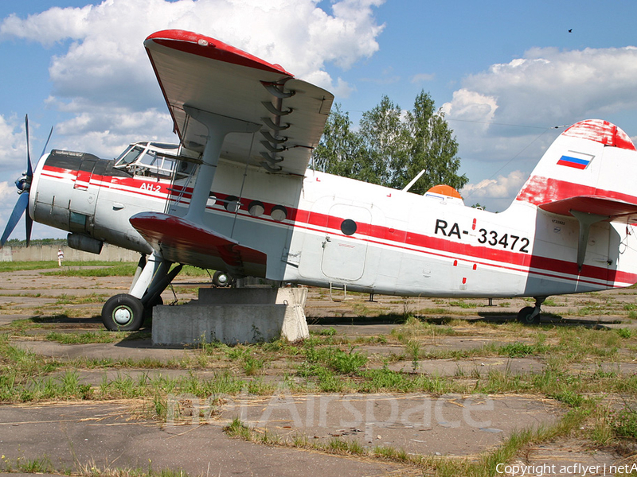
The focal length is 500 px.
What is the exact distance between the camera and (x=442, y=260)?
1044cm

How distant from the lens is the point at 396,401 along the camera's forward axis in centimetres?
454

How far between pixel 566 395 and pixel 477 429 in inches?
49.5

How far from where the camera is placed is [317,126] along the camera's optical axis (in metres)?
7.89

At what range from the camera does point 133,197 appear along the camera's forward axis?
31.5 ft

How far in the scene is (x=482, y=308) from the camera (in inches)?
572

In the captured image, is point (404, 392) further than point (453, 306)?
No

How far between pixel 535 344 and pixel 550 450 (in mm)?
4695

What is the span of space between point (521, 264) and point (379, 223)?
331 centimetres

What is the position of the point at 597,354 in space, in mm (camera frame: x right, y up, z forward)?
(4029, -1672, 7138)

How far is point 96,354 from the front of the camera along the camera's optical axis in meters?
6.87

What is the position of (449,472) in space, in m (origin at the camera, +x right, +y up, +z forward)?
(0.78, -1.40, 2.97)

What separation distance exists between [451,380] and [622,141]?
870cm

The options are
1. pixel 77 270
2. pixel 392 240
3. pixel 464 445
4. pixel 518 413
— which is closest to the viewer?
pixel 464 445

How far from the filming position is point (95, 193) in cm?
957

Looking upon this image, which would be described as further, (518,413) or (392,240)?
(392,240)

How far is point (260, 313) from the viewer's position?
7968mm

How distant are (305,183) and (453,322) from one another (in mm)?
4433

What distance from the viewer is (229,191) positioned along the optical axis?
9.81 m

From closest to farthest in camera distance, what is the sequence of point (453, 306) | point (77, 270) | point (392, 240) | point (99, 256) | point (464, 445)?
point (464, 445) < point (392, 240) < point (453, 306) < point (77, 270) < point (99, 256)

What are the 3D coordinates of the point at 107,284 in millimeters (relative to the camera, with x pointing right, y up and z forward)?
(-9196, -1991, 21992)

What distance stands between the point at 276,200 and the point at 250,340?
3109mm

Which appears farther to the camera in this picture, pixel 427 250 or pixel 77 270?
pixel 77 270
